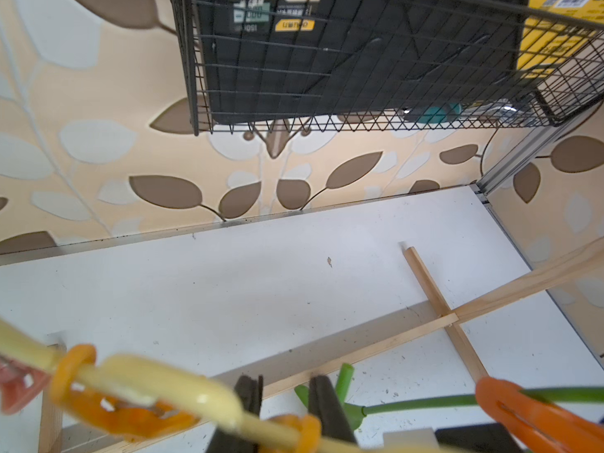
Query: If I'm looking through this camera, how far away is pixel column 158, row 246? I need it in millimetres. Tell me briefly.
Result: Depth: 457 mm.
Query: Estimate the camera's range to pixel column 159, row 144. I need it in millimetres. Answer in a sentence.
Result: Pixel column 159, row 144 sits about 352 mm away.
Query: Tell me which of pixel column 480, row 305 and pixel column 397, row 94 is more distant from the lens. Tell me briefly.
Result: Farther: pixel column 480, row 305
Query: Estimate the distance from the camera to pixel column 549, row 150. I need it in millimetres. Tell me briefly.
Result: Maybe 651 mm.
Query: Farther one, pixel column 40, row 415 or pixel column 191, row 254? Tell me briefly.
Result: Pixel column 191, row 254.
